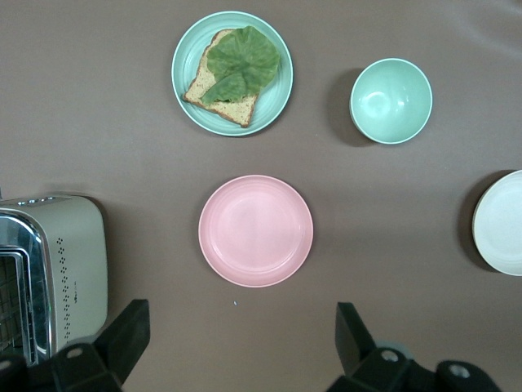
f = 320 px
- Judging by the image, how wide do you think the pink plate at column 256, row 228 is? A rough figure will do.
- 199 millimeters
- what is distance of the blue plate at column 272, row 100 to the camera
A rough figure will do.
- 540 millimeters
- Length of the straight line joining the blue plate at column 272, row 100 and the pink plate at column 256, row 228? A rough figure will do.
- 225 millimeters
